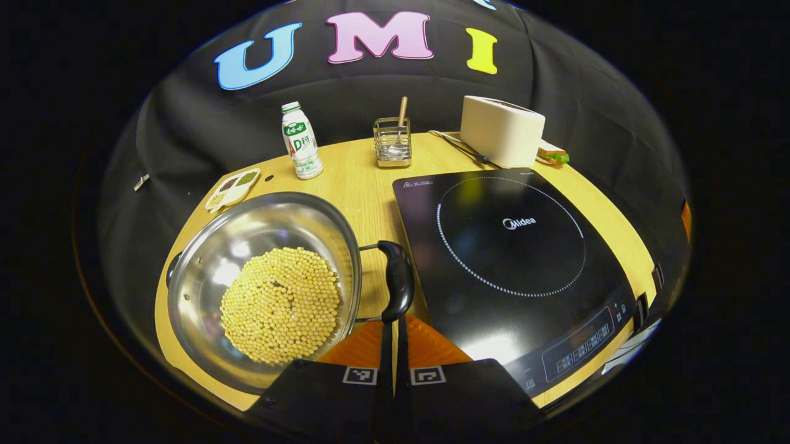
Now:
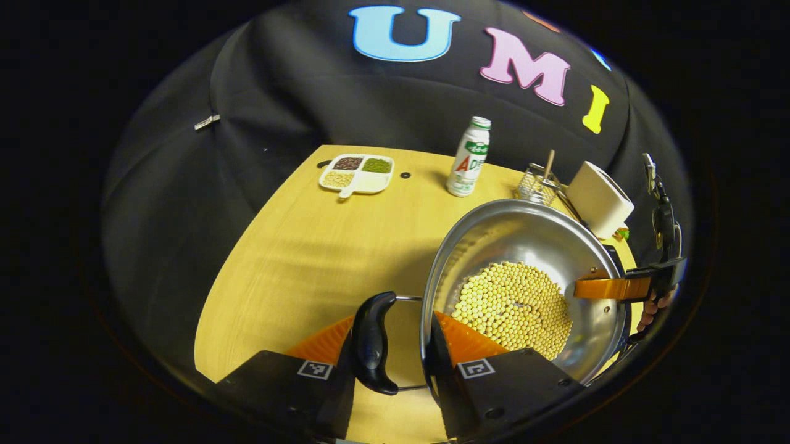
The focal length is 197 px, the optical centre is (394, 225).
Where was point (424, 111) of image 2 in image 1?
hidden
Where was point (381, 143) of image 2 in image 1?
[264, 157]
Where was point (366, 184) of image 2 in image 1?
[231, 197]
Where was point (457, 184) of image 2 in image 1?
[298, 168]
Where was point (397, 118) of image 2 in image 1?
[270, 130]
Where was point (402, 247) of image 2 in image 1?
hidden
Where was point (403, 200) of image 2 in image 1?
hidden
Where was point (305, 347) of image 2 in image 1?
on the gripper
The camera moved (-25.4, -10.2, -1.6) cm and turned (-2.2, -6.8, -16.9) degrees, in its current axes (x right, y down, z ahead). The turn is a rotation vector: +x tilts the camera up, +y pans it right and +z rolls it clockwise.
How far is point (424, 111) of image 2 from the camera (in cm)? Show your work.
In image 1: hidden, so can't triangulate
Depth by eye ≈ 53.9 cm
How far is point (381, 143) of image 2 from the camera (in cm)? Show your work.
In image 1: (264, 157)
Lens distortion: too large to triangulate
Depth by eye ≈ 63.3 cm
